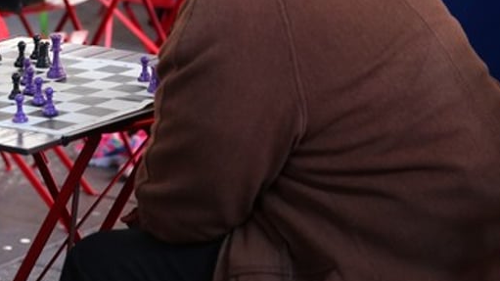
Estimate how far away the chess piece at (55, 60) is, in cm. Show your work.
Opposite edges: (56, 33), (56, 81)
Real size: about 10.2 cm
Apparent size = 81 - 33 = 48 px
Focal length: about 1590 px
Distance = focal length * real size / apparent size = 1590 * 10.2 / 48 = 337.9 cm
